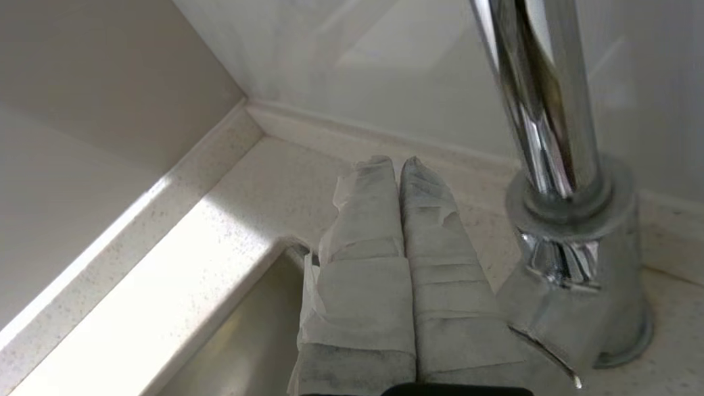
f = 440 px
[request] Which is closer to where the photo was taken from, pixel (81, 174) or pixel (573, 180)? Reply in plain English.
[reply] Pixel (573, 180), by the look of it.
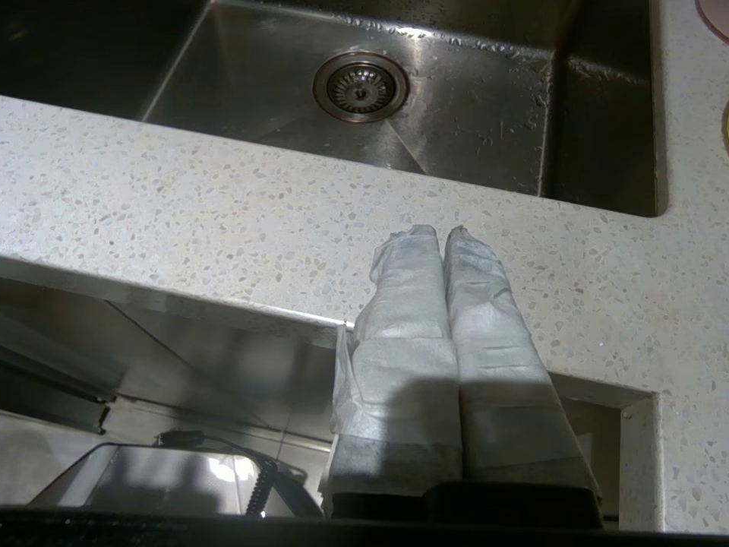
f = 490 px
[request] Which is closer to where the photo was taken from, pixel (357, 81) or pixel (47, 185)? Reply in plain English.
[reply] Pixel (47, 185), by the look of it.
